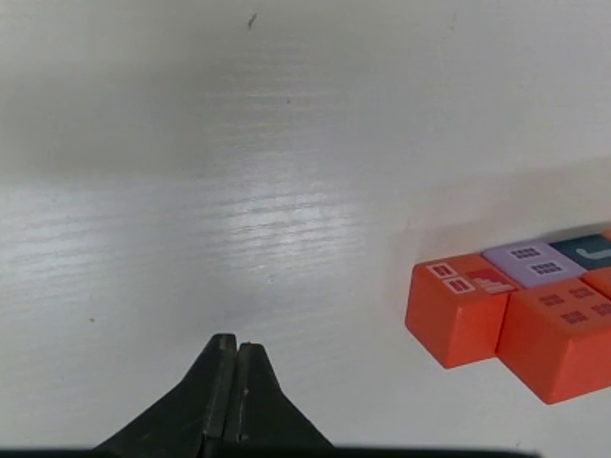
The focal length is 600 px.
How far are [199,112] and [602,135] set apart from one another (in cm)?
15.9

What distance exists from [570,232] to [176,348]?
0.557ft

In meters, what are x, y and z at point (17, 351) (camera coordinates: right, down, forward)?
(-0.092, 0.039, 0.183)

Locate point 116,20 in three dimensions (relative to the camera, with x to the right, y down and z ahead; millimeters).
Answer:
(-49, -54, 156)

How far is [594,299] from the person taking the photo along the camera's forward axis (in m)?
0.21

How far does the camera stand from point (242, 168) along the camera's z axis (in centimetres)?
18.8

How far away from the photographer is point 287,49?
17.8cm

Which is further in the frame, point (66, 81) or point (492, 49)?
point (492, 49)

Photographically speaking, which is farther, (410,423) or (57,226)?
(410,423)

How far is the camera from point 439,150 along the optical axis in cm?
21.5

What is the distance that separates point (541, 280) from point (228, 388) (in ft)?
0.51

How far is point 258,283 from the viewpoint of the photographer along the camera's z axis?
20.8 cm

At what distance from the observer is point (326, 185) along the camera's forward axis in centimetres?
20.2

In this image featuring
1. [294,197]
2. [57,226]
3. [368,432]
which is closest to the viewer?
[57,226]

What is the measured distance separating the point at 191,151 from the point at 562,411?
0.831ft

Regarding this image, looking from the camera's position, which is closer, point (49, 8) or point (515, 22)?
point (49, 8)

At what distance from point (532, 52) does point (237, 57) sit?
0.10 m

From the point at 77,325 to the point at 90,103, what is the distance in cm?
7.2

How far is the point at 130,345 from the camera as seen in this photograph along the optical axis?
19.9 centimetres

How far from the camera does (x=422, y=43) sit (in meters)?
0.19

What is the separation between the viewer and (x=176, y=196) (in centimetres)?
18.3

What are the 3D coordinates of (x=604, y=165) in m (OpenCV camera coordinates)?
(0.118, -0.025, 0.250)

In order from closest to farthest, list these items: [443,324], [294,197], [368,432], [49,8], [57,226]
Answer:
[49,8] < [57,226] < [294,197] < [443,324] < [368,432]
